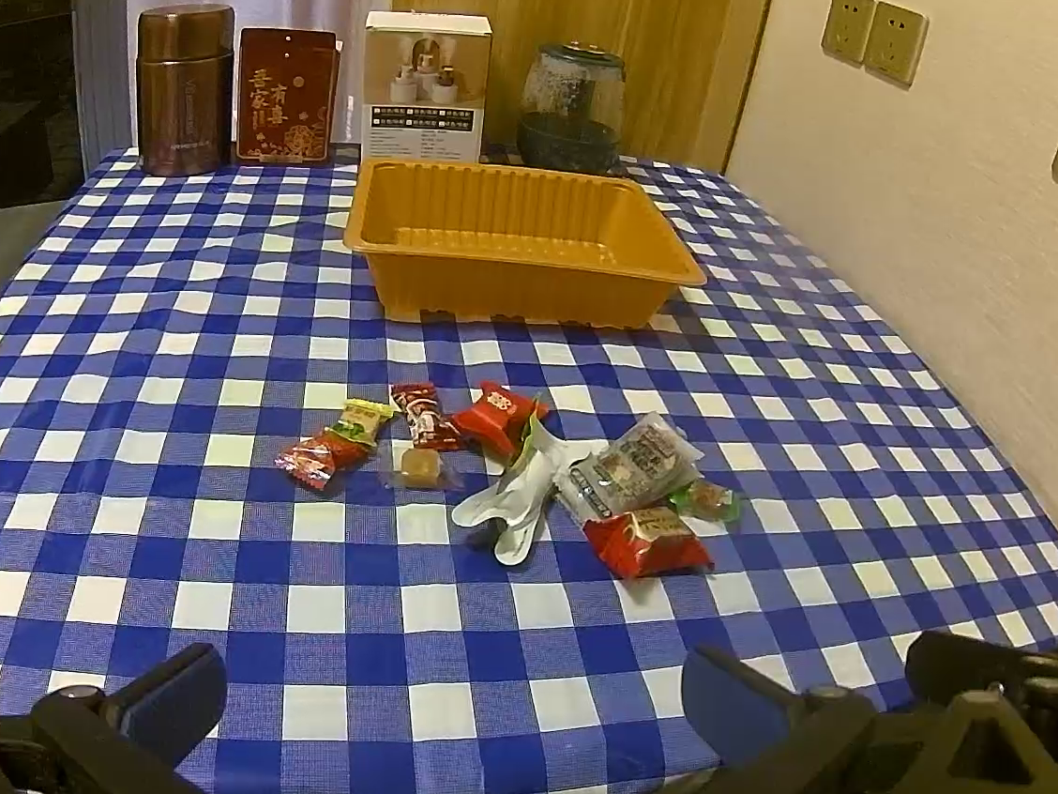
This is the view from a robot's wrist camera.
Q: Suppose a depth sensor read the red packet at pixel (x=648, y=540) as exactly as far away as the brown canister, and the reading for the brown canister was accurate. Was the reading for the red packet at pixel (x=648, y=540) too low or too high?
A: too high
Q: A helper must lay a rope straight from the camera to one object. Which requires the longest rope, the red packet at pixel (x=648, y=540) or the brown canister?
A: the brown canister
Q: If a horizontal line swept up the image from its bottom edge, which would it touch first, the red packet at pixel (x=648, y=540) or the brown canister?
A: the red packet
Q: When a scanner sweeps this picture from top to bottom, does it reach the brown canister earlier than the red packet at pixel (x=648, y=540)?
A: yes
Q: If a gripper carried one of them right in front of its camera, which would leave more of the scene visible, the red packet at pixel (x=648, y=540) or the brown canister?
A: the red packet
Q: If you resized a life-size image of the brown canister to match the actual dimensions of the red packet at pixel (x=648, y=540), would you be shrinking it?
A: yes
